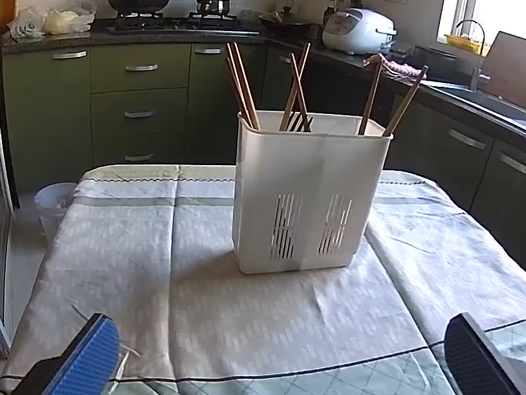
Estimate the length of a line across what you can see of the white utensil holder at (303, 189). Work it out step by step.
Actual size ≈ 16.3 cm
Edge pixels: (305, 269), (316, 113)
Size in pixels = √((316 − 305)² + (269 − 113)²) = 156 px
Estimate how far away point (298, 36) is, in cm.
196.4
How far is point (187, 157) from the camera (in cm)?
198.2
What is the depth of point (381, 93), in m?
1.290
